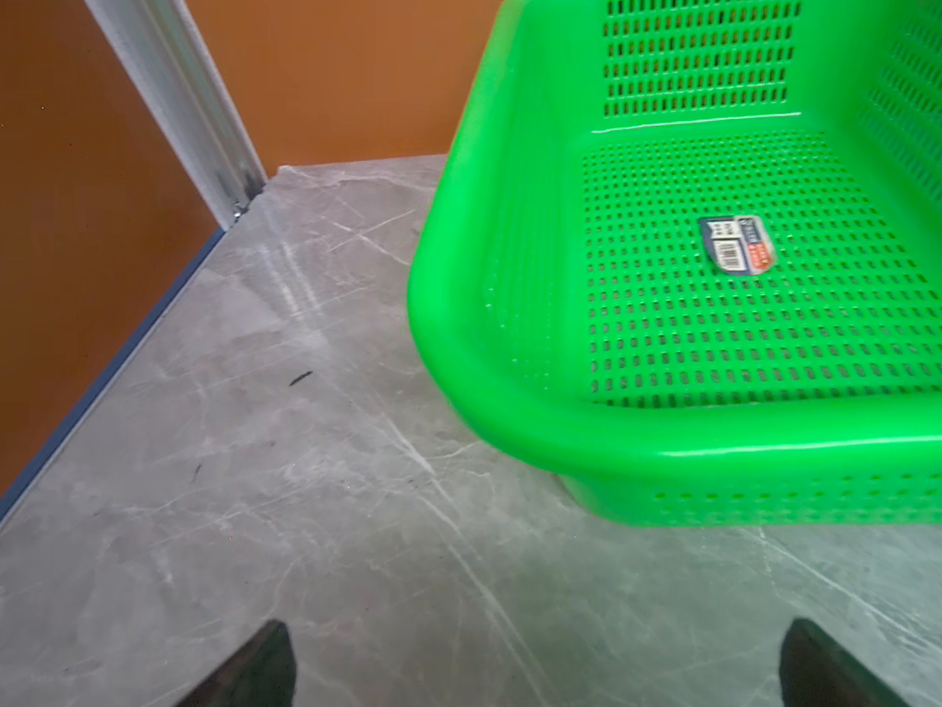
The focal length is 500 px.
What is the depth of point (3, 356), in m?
0.28
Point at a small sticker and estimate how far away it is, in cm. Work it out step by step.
Pixel: (734, 235)
Opposite edges: (705, 248), (772, 243)
Size in pixels = sqrt((772 - 705)**2 + (248 - 243)**2) = 67 px
Physical size ~ 3.7 cm
Distance = focal length * physical size / size in pixels = 500 * 3.7 / 67 = 27.6 cm
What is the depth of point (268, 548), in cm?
19.7
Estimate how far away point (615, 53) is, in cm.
36.3
